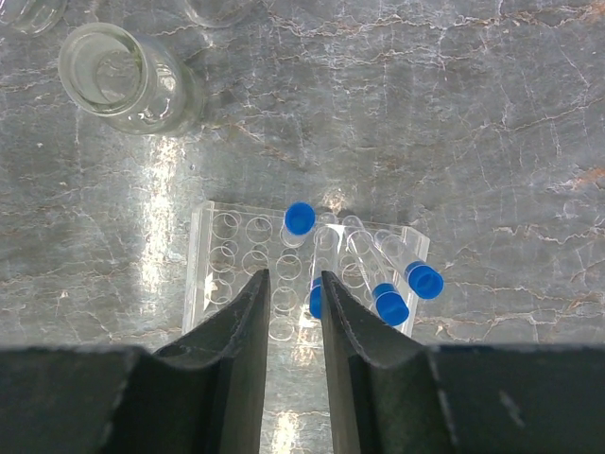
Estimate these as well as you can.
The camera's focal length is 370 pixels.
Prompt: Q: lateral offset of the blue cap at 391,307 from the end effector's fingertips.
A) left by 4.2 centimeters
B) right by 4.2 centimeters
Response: B

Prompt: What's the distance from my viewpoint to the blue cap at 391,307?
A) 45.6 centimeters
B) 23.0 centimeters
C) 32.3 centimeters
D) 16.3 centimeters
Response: D

